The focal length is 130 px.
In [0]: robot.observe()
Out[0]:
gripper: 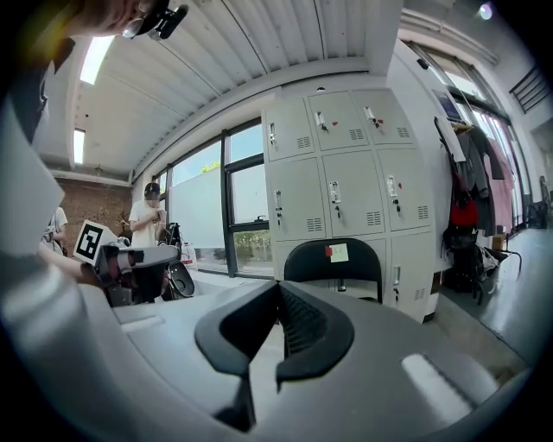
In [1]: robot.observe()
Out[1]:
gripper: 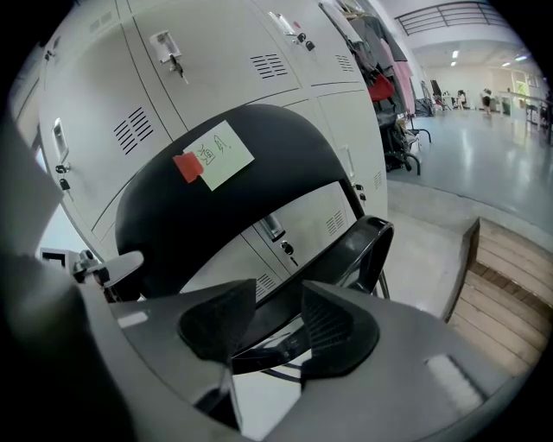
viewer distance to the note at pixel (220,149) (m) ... 0.163
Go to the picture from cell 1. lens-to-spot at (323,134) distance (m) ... 0.279
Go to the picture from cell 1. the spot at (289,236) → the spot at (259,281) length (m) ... 0.146
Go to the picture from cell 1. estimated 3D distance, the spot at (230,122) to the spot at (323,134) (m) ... 0.224
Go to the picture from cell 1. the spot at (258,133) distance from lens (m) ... 0.173
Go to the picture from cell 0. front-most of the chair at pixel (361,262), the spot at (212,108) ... chair at pixel (361,262)
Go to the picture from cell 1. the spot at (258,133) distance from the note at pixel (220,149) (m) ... 0.059
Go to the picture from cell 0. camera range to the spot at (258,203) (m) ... 1.563
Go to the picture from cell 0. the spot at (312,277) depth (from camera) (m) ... 0.556
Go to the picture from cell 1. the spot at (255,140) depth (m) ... 0.174
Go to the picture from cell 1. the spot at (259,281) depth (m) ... 0.323
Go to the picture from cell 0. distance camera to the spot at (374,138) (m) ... 0.527
